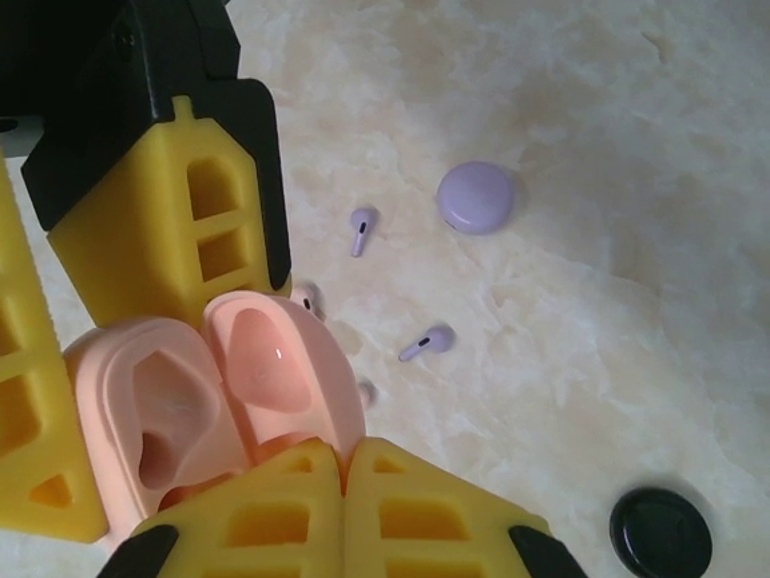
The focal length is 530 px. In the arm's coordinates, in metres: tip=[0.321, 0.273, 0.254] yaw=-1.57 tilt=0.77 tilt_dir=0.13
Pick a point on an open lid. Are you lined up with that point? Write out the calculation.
Open lid: at (276, 365)
Where the gripper would land if lowered vertically: (392, 448)
Error right in the image ≈ -0.010 m
Error up in the image ≈ 0.017 m
Image right, in the arm's axes = (cos(yaw), sin(yaw)) = (cos(-1.57), sin(-1.57)) = (0.001, -1.000)
Image up, in the arm's axes = (-sin(yaw), cos(yaw)) = (1.000, 0.001)
Move = error right * image right + error up * image up = -0.010 * (0.001, -1.000) + 0.017 * (1.000, 0.001) = (0.017, 0.010) m
Goal = tip + move = (0.321, 0.273) + (0.017, 0.010) = (0.338, 0.283) m
Distance to move = sqrt(0.017^2 + 0.010^2) = 0.01972 m
Lined up (within 0.02 m)? 0.01972 < 0.02, so yes
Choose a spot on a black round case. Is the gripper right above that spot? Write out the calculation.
Black round case: at (661, 533)
Where the gripper would land if lowered vertically: (392, 448)
Error right in the image ≈ 0.142 m
Error up in the image ≈ -0.044 m
Image right, in the arm's axes = (cos(yaw), sin(yaw)) = (cos(-1.57), sin(-1.57)) = (0.001, -1.000)
Image up, in the arm's axes = (-sin(yaw), cos(yaw)) = (1.000, 0.001)
Move = error right * image right + error up * image up = 0.142 * (0.001, -1.000) + (-0.044) * (1.000, 0.001) = (-0.044, -0.142) m
Goal = tip + move = (0.321, 0.273) + (-0.044, -0.142) = (0.277, 0.131) m
Distance to move = sqrt((-0.044)^2 + (-0.142)^2) = 0.149 m
Lined up (within 0.02 m)? 0.149 >= 0.02, so no
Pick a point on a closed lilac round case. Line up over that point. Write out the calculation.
Closed lilac round case: at (475, 198)
Where the gripper would land if lowered vertically: (392, 448)
Error right in the image ≈ 0.059 m
Error up in the image ≈ 0.152 m
Image right, in the arm's axes = (cos(yaw), sin(yaw)) = (cos(-1.57), sin(-1.57)) = (0.001, -1.000)
Image up, in the arm's axes = (-sin(yaw), cos(yaw)) = (1.000, 0.001)
Move = error right * image right + error up * image up = 0.059 * (0.001, -1.000) + 0.152 * (1.000, 0.001) = (0.152, -0.059) m
Goal = tip + move = (0.321, 0.273) + (0.152, -0.059) = (0.473, 0.214) m
Distance to move = sqrt(0.152^2 + (-0.059)^2) = 0.163 m
Lined up before moving (within 0.02 m)? 0.163 >= 0.02, so no
